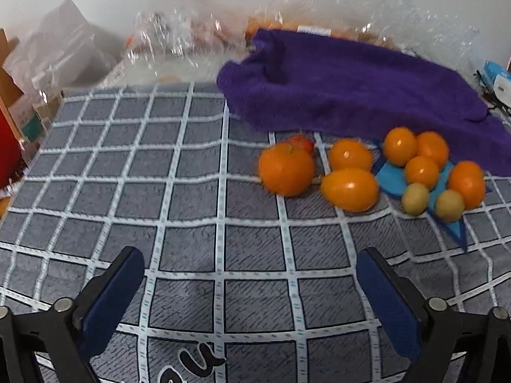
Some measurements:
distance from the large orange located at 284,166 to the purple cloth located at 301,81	172 millimeters
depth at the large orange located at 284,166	176 millimeters
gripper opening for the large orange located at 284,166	40 millimeters
